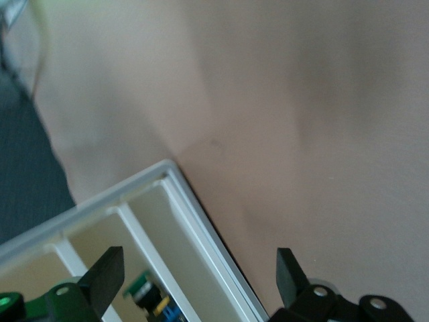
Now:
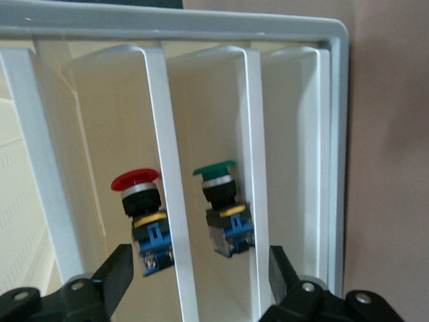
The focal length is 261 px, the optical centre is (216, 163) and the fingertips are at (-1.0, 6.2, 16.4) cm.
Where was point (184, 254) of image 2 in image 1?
out of view
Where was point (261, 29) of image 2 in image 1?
[121, 192]
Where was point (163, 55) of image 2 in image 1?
[67, 240]
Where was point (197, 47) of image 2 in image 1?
[87, 221]
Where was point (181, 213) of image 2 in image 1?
out of view
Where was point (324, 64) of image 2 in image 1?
[169, 185]
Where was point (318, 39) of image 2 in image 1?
[159, 174]
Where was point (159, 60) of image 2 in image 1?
[65, 244]
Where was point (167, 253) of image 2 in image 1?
out of view
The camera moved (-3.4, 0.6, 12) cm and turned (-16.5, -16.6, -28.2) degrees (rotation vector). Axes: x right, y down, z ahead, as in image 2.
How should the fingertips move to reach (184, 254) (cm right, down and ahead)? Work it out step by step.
Match in image 1: out of view, so can't triangulate
Depth ≈ 17.2 cm
Right of the camera = (x - centre x) × depth / focal length = (184 - 216) × 17.2 / 261 = -2.1 cm
Down from the camera = (y - centre y) × depth / focal length = (254 - 163) × 17.2 / 261 = 6.0 cm
From the fingertips = (right, down, depth) - fingertips = (-2.1, 6.0, 17.2) - (-1.0, 6.2, 16.4) = (-1.1, -0.2, 0.8) cm
Would the fingertips close on that exact spot? maybe
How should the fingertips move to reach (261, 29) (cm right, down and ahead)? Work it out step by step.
Match in image 1: (121, 192)
Lens distortion: small
Corrected for the turn = (121, 192) rotated by (16.5, 16.6, 28.2) degrees = (212, 90)
Disparity in y = 90 - 29 = 61 px
Pixels from centre = 90 - 163 = -73 px
Depth = (focal length × move down - pixels from centre × move ahead) / disparity = (261 × 0.6 - (-73) × 12) / 61 = (156.6 - (-876)) / 61 = 1032.6 / 61 = 16.9 cm
Right of the camera ≈ 3.0 cm
Down from the camera ≈ -8.8 cm
From the fingertips = (right, down, depth) - fingertips = (3.0, -8.8, 16.9) - (-1.0, 6.2, 16.4) = (4.0, -15.0, 0.5) cm
Would the fingertips close on that exact spot? no
